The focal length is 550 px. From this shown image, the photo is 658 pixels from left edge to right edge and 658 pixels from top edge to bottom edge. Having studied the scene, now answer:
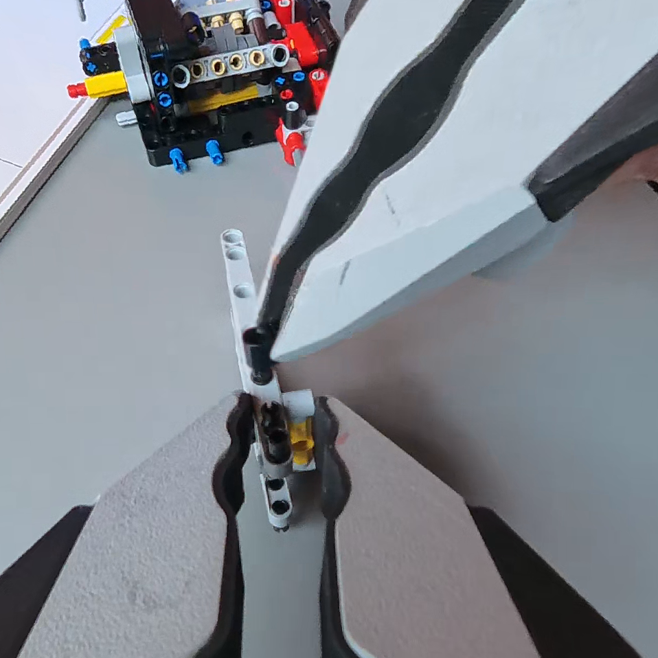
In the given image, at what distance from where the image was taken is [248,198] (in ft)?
0.828

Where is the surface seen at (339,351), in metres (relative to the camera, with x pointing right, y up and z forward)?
(0.004, -0.012, 0.213)

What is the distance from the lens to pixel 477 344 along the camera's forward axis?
0.222 m

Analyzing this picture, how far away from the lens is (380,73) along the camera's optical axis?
12.7 cm

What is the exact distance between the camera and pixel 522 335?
0.743 feet

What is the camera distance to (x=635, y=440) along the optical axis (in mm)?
205

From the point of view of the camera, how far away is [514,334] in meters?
0.227

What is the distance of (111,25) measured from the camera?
30.1cm

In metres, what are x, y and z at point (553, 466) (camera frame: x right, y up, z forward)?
(0.079, -0.051, 0.196)

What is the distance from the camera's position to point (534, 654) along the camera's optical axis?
0.213 ft
